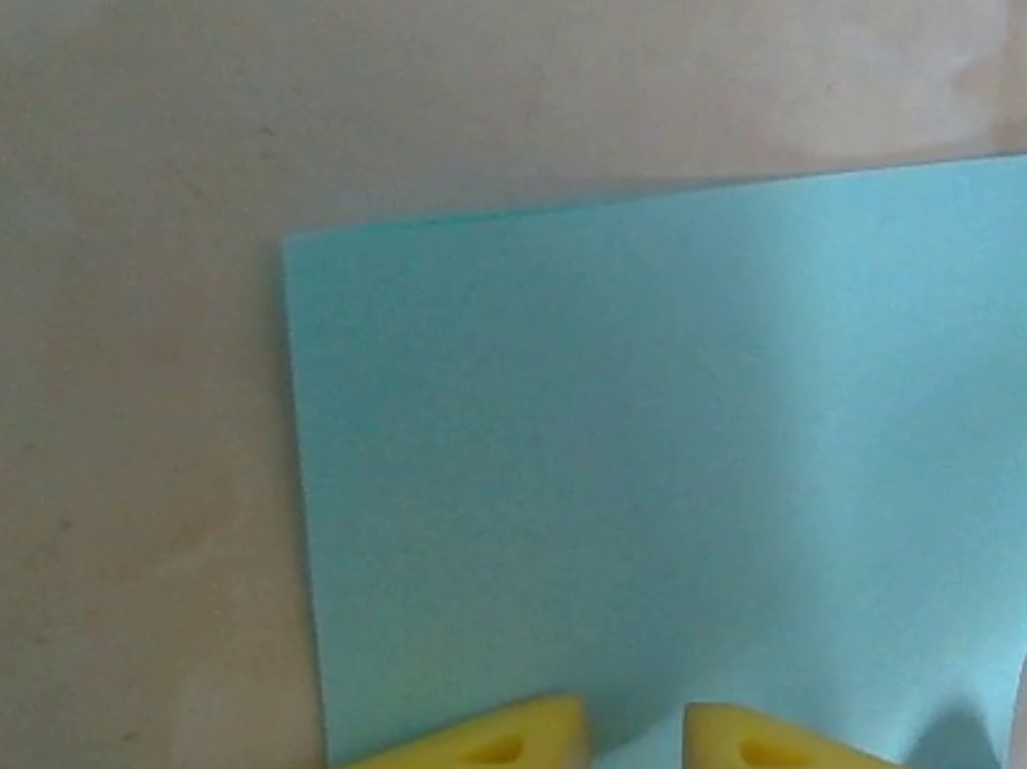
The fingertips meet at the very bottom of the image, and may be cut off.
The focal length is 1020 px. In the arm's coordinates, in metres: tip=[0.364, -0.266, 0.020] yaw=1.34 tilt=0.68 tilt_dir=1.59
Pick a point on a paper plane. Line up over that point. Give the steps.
Paper plane: pixel (696, 451)
Spot straight below the gripper: (609, 732)
Gap right in the picture ≈ 0.009 m
Gap up in the picture ≈ 0.027 m
Picture right, in the arm's axes = (cos(yaw), sin(yaw)) = (cos(1.34), sin(1.34)) = (0.229, 0.973)
Picture up, in the arm's axes = (-sin(yaw), cos(yaw)) = (-0.973, 0.229)
Move = gap right * picture right + gap up * picture up = 0.009 * (0.229, 0.973) + 0.027 * (-0.973, 0.229) = (-0.024, 0.015) m
New position = tip + move = (0.364, -0.266) + (-0.024, 0.015) = (0.340, -0.251) m
Distance to move = sqrt((-0.024)^2 + 0.015^2) = 0.028 m
Already lined up (within 0.02 m)? 0.028 >= 0.02, so no
